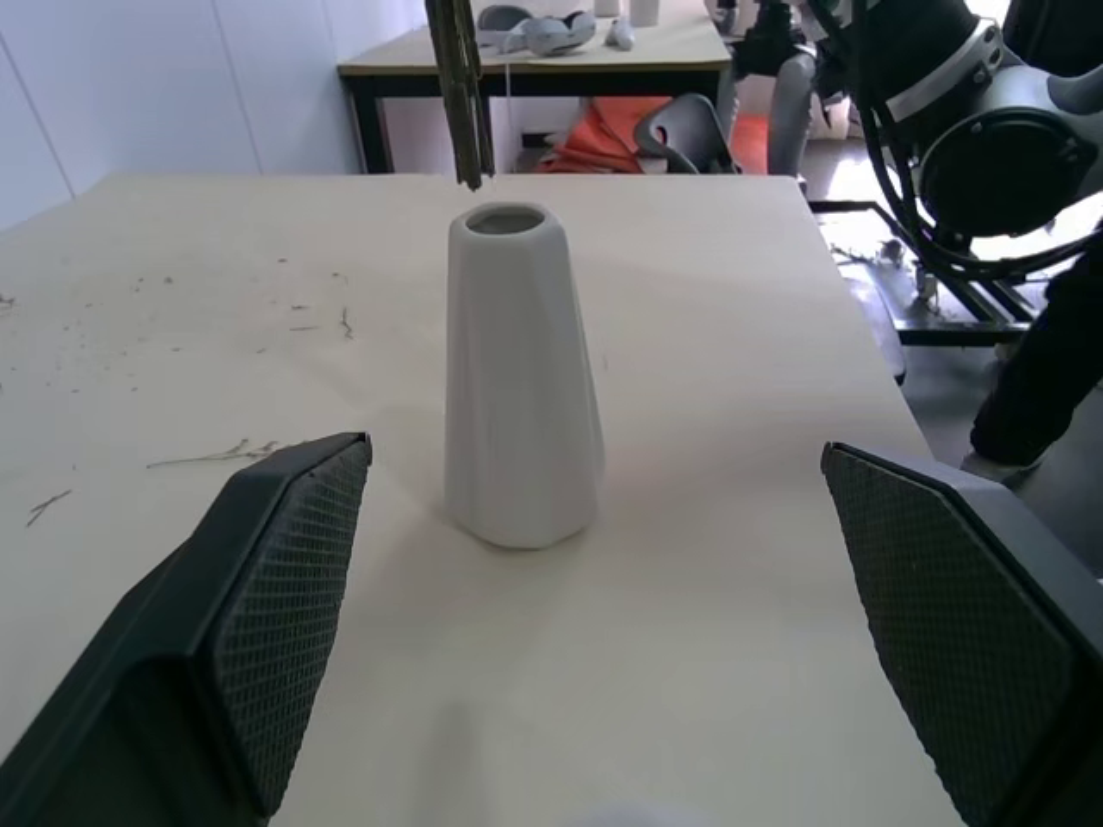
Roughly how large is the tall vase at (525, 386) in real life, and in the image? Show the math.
True size ≈ 13.9 cm
Edge pixels: (523, 547), (529, 206)
Apparent size = √((529 - 523)² + (547 - 206)²) = 341 px
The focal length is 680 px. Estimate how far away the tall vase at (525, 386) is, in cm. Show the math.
Depth = focal length · true size / apparent size = 680 · 13.9 / 341 = 27.7 cm
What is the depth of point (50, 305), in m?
0.52
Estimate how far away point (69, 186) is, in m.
0.77
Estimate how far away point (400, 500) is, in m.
0.32
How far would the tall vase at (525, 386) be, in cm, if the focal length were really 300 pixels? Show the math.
Depth = focal length · true size / apparent size = 300 · 13.9 / 341 = 12.2 cm
